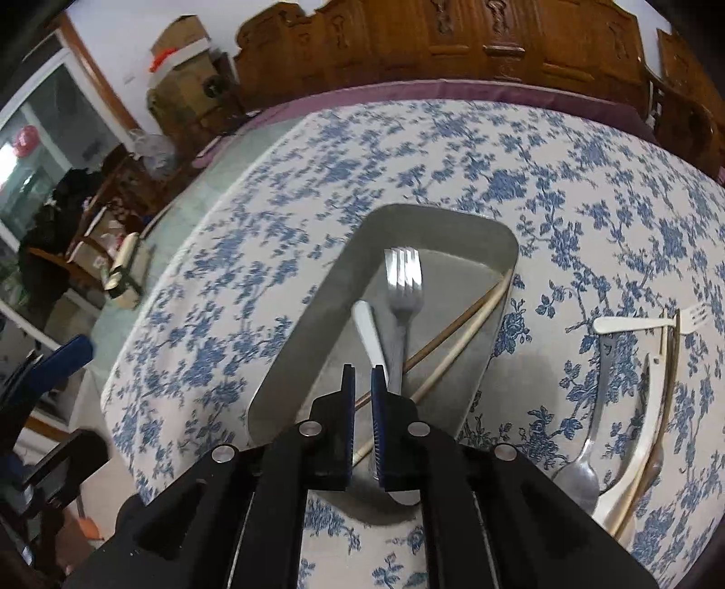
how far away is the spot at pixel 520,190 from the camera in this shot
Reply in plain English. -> 9.9 inches or so.
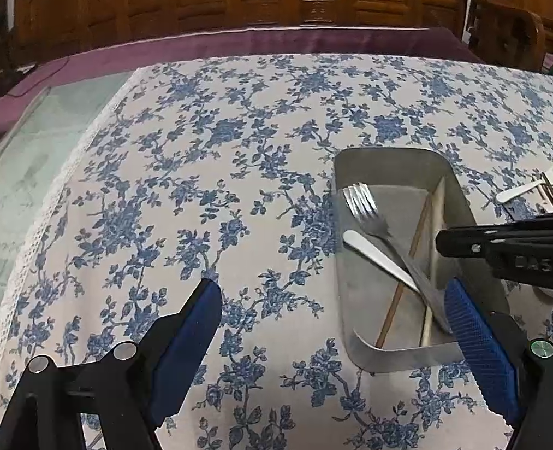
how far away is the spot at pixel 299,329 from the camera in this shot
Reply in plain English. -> 10.5 inches or so.
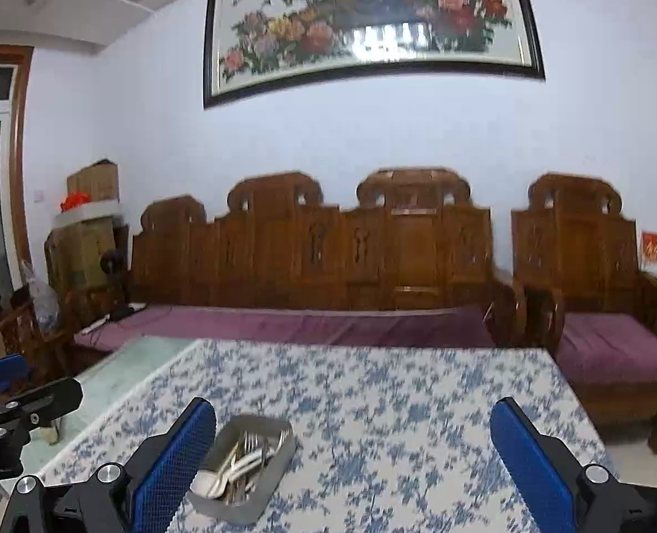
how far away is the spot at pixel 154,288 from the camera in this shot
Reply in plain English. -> 76.0 inches or so.
